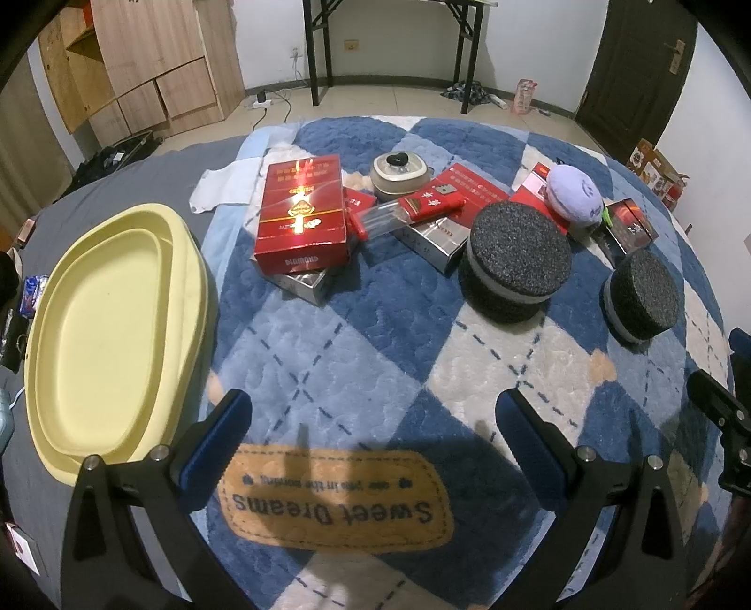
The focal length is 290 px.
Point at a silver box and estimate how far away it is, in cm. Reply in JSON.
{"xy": [439, 240], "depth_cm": 18.9}
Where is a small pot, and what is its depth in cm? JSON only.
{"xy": [397, 174], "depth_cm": 20.6}
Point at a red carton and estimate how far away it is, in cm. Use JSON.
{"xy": [303, 219], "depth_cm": 17.0}
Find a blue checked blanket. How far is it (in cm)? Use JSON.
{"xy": [397, 365], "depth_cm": 18.1}
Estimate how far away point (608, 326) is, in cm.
18.5
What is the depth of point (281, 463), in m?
0.155
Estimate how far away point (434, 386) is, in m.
0.175
